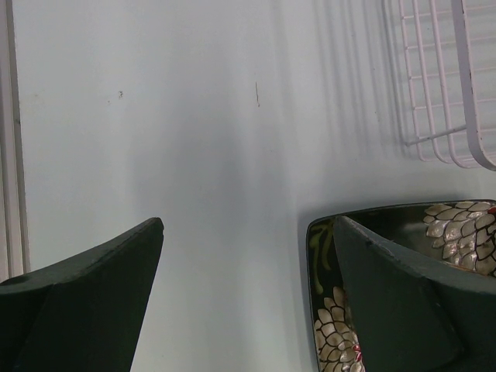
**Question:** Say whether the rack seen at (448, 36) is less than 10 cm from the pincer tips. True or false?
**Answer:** false

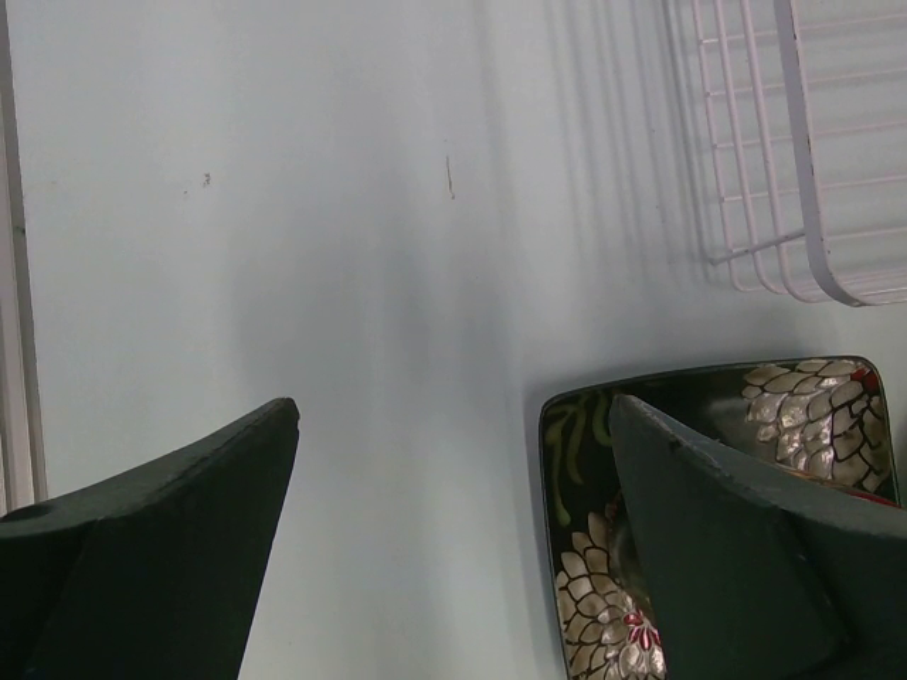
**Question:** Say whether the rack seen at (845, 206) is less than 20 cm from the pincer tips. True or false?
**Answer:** false

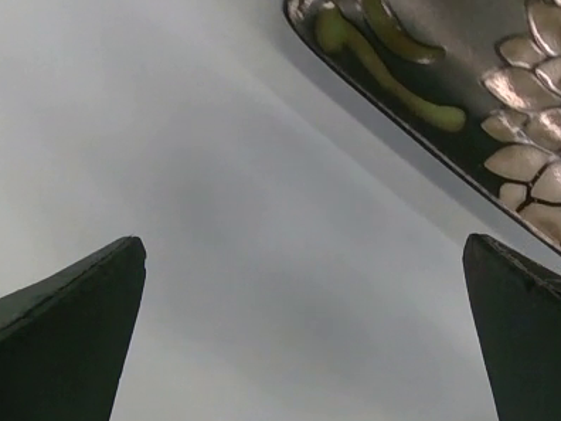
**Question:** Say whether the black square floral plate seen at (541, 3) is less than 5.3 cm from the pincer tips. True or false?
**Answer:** false

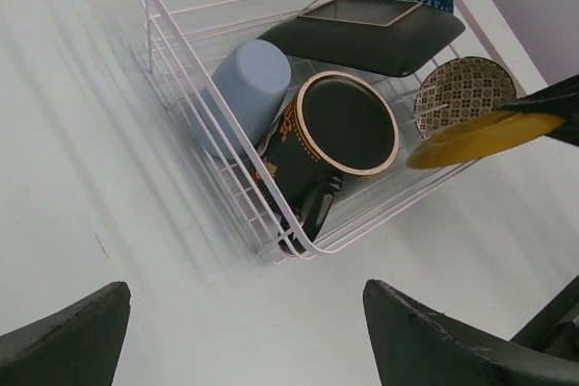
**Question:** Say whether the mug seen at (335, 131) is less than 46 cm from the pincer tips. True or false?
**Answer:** true

